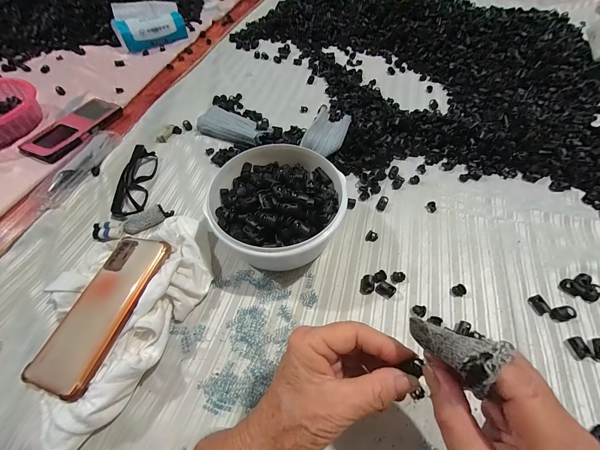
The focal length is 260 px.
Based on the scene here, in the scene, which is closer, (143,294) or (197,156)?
(143,294)

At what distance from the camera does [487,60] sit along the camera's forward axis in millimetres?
547

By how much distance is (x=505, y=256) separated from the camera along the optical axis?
33.8 centimetres

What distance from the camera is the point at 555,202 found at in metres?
0.384

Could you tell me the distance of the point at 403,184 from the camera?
16.04 inches

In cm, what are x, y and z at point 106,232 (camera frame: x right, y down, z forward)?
(-26.2, 1.0, 35.5)

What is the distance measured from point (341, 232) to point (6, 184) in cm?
58.2

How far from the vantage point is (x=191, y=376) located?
26.7 cm

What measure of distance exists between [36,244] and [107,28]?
2.387 ft

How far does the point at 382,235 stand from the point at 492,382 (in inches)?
9.23

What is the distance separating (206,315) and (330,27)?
75.5 centimetres

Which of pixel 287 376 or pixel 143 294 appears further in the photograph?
pixel 143 294

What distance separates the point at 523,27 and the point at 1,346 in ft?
3.321

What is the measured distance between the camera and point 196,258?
32.6cm

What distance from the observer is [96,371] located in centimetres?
24.4

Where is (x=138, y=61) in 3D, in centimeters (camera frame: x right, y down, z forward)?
(-40.4, -40.8, 65.8)

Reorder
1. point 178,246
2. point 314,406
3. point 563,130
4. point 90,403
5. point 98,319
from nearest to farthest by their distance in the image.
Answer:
point 314,406, point 90,403, point 98,319, point 178,246, point 563,130

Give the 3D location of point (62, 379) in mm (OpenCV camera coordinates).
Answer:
(-217, 141, 240)

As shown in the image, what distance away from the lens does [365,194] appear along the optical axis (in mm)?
395

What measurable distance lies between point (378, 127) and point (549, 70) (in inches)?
15.77

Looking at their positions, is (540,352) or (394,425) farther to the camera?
(540,352)

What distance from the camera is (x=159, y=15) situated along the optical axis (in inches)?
26.52

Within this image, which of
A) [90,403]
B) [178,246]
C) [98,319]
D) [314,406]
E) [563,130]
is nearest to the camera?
[314,406]
